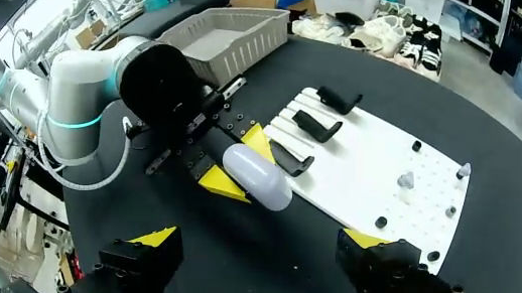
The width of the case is 2.3 cm.
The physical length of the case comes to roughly 5.5 cm.
